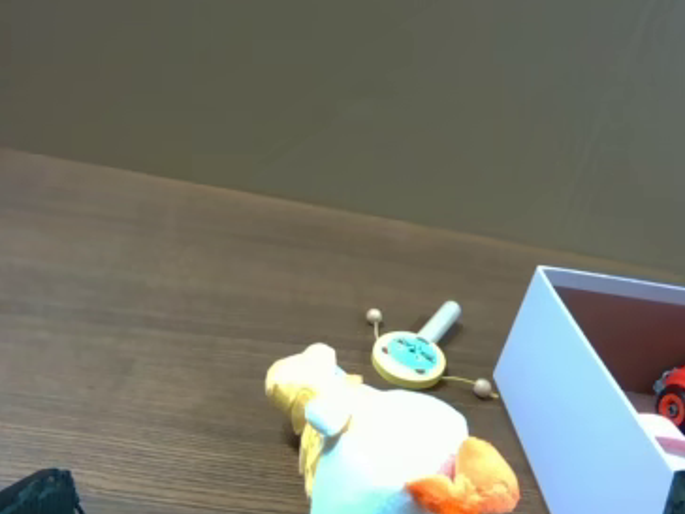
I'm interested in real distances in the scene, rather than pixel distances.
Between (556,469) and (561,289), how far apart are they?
11.6 cm

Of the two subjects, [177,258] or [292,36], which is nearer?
[177,258]

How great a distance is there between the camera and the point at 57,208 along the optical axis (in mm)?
511

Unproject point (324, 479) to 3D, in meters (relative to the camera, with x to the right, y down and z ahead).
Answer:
(-0.007, 0.094, 0.256)

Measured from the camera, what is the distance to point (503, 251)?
61.2cm

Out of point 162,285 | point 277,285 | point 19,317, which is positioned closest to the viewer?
point 19,317

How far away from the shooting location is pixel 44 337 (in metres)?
0.369

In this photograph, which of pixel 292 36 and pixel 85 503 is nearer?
pixel 85 503

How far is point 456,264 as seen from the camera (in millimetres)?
565

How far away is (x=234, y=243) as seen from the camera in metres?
0.519

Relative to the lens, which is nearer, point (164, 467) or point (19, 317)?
point (164, 467)

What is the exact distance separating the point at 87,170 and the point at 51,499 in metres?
0.544

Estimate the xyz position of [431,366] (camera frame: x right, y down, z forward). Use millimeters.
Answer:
(60, 73, 404)

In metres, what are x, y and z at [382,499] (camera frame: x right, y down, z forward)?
(0.016, 0.094, 0.233)

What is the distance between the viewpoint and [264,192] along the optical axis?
0.616 m

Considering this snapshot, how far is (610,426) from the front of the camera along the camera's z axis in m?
0.277

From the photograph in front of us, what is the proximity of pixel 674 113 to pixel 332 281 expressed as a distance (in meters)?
0.371

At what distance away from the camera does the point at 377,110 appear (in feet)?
1.889

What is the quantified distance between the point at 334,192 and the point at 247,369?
0.277m

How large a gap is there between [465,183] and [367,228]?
110mm

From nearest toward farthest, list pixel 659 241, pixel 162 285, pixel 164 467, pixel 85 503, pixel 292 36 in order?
pixel 85 503
pixel 164 467
pixel 162 285
pixel 292 36
pixel 659 241

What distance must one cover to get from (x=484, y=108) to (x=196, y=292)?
0.318 m

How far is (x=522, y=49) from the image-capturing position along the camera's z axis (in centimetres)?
54.7
